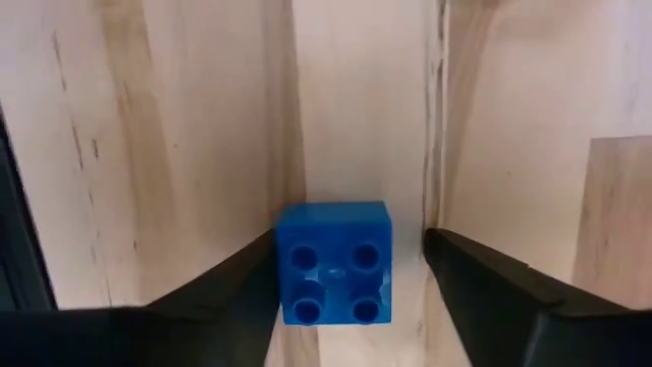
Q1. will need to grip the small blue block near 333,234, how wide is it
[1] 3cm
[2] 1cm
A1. 1

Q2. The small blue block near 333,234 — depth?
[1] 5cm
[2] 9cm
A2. 2

